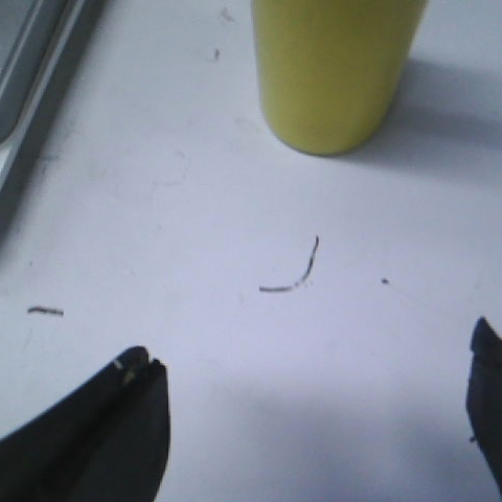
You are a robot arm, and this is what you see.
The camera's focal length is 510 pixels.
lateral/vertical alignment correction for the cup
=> Right 0.2 inches, then up 2.6 inches.
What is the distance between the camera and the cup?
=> 7.0 inches.
